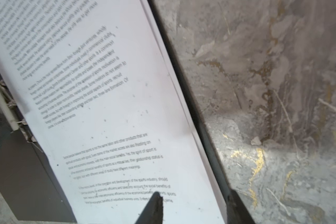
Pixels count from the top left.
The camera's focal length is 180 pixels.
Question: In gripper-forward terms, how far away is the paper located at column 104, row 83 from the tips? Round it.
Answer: The forward offset of the paper located at column 104, row 83 from the gripper's fingertips along the gripper's axis is 8 centimeters.

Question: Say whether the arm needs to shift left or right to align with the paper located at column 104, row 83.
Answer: With the gripper as reference, the paper located at column 104, row 83 sits to the left.

